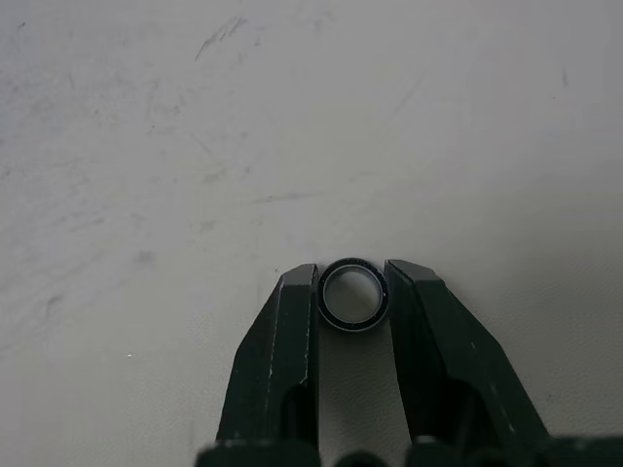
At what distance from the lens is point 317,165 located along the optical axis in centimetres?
11.8

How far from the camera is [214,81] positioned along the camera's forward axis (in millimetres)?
134

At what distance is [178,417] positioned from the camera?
0.312ft

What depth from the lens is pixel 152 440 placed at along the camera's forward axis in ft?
0.307

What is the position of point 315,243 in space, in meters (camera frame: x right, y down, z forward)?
(0.003, 0.003, 0.111)

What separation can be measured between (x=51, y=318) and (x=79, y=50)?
102 mm

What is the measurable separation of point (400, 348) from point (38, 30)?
0.581 feet

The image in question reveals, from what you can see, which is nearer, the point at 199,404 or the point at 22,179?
the point at 199,404

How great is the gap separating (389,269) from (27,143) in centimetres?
12.5

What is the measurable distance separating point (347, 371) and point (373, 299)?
0.020 m

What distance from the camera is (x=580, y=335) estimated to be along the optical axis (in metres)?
0.097

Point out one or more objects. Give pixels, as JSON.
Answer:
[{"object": "small dark-rimmed ring", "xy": [352, 295]}]

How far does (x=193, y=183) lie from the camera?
120 millimetres

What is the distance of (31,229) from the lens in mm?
117

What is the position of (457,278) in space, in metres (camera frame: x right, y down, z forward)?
(0.042, 0.012, 0.106)

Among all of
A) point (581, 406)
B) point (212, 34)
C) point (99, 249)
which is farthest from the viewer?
point (212, 34)

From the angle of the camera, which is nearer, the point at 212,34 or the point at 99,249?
the point at 99,249

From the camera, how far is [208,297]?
0.351ft
